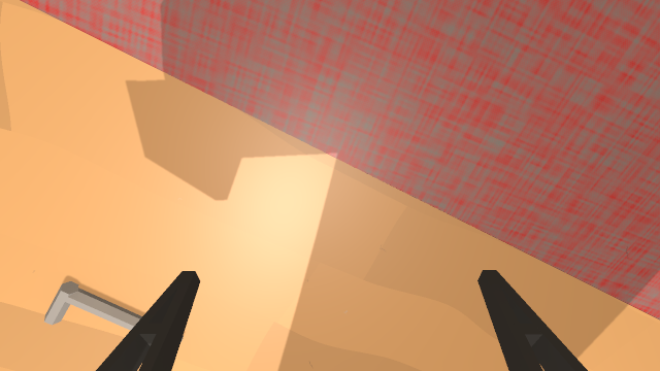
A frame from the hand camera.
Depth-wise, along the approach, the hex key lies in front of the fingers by 0.5 inches.
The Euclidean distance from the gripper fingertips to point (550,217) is 4.3 inches.
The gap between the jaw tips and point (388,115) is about 2.6 inches.
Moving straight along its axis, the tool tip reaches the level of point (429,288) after 1.0 inches.
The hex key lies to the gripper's left.
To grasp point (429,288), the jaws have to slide right.
